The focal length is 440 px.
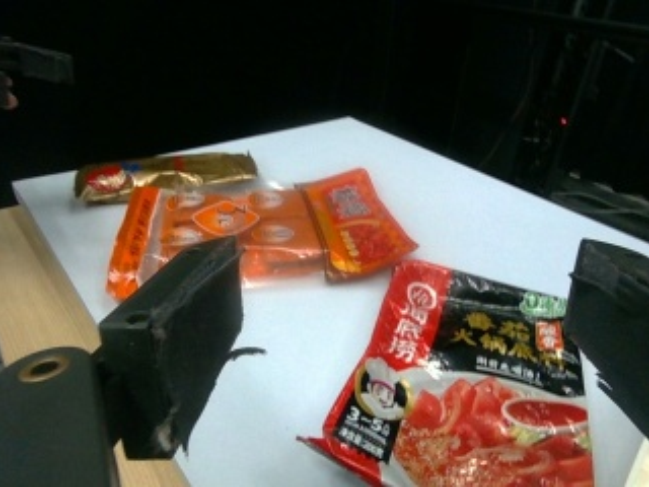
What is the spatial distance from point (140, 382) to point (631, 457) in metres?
0.301

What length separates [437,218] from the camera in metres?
0.488

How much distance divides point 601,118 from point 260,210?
209.6cm

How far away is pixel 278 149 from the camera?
2.086ft

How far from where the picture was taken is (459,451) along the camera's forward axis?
229 mm

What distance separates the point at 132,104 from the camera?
3.647 ft

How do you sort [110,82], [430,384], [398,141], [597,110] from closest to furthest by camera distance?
1. [430,384]
2. [398,141]
3. [110,82]
4. [597,110]

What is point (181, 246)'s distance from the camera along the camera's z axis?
0.386 meters

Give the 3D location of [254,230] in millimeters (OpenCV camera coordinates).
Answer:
(-63, -12, 414)

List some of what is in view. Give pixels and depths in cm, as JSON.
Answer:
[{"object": "soup-base packet", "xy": [469, 396], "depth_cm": 26.2}]

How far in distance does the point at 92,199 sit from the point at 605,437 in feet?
1.631

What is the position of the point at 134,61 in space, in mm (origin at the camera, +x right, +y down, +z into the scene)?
(-447, -431, 1079)

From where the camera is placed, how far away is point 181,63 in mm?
1154

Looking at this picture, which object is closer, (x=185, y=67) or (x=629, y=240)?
(x=629, y=240)

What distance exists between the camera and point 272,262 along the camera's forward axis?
0.384 metres

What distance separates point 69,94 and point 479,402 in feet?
3.574

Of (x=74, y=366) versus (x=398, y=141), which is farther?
(x=398, y=141)

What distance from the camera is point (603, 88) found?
1.893 m
